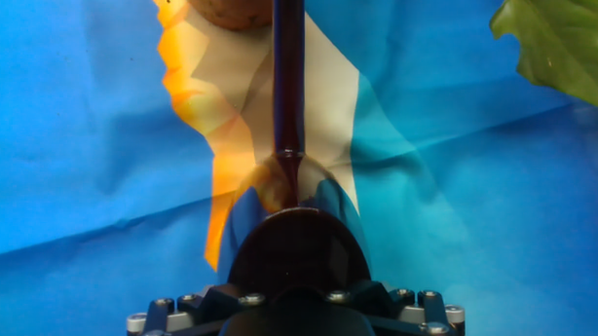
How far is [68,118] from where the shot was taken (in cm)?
36.1

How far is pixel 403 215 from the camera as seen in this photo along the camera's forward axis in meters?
0.372

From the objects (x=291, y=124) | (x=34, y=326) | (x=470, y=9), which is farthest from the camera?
(x=470, y=9)

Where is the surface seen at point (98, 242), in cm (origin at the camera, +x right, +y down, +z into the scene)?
(-16.1, 6.0, 35.8)

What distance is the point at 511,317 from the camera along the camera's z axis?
0.375m

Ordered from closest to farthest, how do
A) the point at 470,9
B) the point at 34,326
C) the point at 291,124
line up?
the point at 291,124 < the point at 34,326 < the point at 470,9

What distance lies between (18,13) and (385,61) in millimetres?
305

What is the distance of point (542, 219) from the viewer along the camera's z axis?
0.378 m

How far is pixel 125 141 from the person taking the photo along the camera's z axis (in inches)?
14.25

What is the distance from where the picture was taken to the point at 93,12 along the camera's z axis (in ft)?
1.197

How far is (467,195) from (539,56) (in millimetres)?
123

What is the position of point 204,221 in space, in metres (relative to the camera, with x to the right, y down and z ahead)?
(-0.078, 0.044, 0.363)

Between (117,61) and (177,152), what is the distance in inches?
3.52

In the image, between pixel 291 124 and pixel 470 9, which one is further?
pixel 470 9

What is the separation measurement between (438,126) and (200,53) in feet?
0.688

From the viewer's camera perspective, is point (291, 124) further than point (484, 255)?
No

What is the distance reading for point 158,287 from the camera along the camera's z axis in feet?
1.179

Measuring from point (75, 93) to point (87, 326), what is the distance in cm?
18.7

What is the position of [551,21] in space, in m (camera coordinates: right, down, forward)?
(0.181, -0.105, 0.314)

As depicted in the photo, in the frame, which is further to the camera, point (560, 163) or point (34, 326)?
point (560, 163)

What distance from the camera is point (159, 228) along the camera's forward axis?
36.1 cm

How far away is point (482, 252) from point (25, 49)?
41.5 cm

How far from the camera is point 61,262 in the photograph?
0.356 meters
